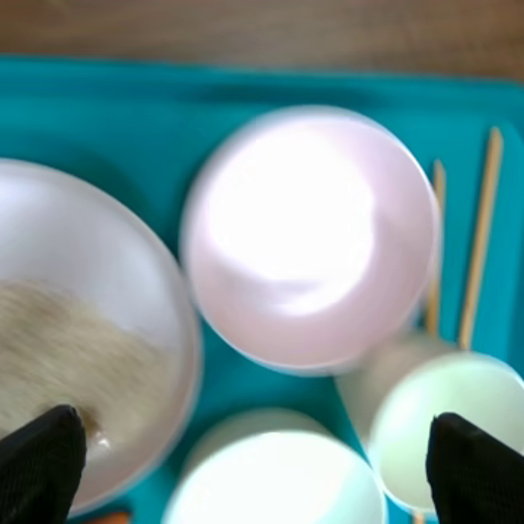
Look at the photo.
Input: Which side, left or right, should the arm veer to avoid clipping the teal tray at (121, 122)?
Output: Right
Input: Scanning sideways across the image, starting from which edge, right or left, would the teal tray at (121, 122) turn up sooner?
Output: Left
